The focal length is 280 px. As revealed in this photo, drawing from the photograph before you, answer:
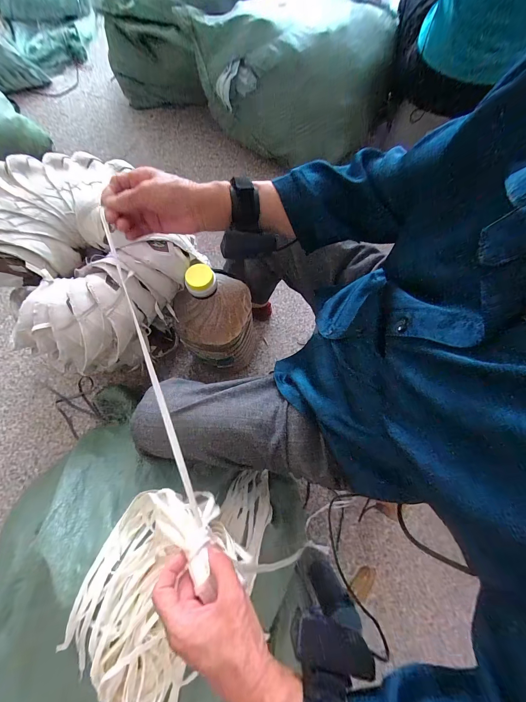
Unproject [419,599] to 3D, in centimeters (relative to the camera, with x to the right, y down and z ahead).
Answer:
(40.5, 63.9, 76.2)

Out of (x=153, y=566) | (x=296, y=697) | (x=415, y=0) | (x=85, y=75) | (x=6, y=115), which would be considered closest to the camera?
(x=296, y=697)

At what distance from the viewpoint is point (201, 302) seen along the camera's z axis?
1.912 feet

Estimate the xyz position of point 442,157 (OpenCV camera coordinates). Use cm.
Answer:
(18.9, -20.5, 28.5)

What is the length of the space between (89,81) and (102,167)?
1251 mm

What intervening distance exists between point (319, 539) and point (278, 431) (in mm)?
523

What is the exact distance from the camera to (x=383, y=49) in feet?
2.808

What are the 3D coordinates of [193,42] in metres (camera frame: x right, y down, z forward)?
(-0.226, -1.007, 0.844)

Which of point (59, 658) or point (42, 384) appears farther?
point (42, 384)

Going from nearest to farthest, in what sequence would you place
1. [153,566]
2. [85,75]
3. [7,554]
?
[153,566] < [7,554] < [85,75]

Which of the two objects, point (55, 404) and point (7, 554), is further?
point (55, 404)

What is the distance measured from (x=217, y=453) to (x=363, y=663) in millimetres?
261

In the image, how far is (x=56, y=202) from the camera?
1.757 ft

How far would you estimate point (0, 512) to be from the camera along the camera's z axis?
0.767 meters

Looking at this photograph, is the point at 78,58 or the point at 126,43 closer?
the point at 126,43

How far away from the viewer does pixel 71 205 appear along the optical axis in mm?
544

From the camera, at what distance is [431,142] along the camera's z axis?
27.6 cm

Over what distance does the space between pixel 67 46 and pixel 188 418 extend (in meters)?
2.016

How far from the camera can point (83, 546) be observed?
1.480 feet

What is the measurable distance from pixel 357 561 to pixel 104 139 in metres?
1.841

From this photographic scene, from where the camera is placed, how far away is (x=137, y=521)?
44.9 cm

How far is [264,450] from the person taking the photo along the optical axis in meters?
0.439

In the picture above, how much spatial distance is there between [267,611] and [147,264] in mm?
614
